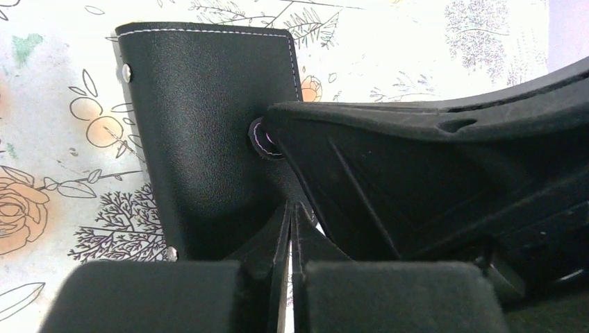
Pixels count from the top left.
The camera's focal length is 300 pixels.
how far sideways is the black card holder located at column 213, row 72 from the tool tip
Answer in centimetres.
3 left
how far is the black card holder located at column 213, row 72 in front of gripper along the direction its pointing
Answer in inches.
1
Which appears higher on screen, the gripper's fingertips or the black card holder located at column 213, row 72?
the black card holder located at column 213, row 72
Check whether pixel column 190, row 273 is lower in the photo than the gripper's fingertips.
yes
